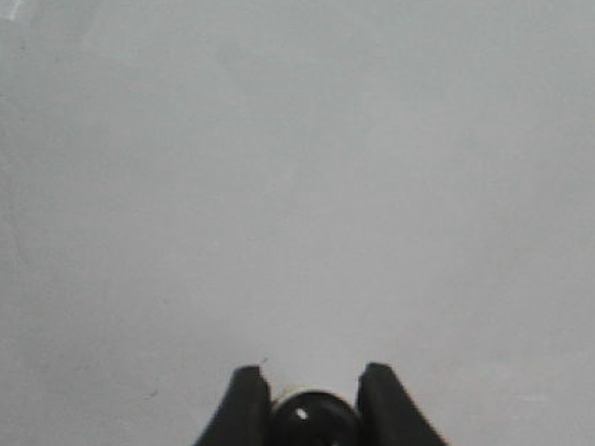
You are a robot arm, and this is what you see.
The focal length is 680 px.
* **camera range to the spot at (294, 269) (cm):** 21.8
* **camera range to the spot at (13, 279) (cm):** 29.9
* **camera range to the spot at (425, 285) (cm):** 19.4
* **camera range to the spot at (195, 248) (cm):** 24.2
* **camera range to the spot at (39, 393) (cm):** 27.8
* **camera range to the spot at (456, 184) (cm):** 19.2
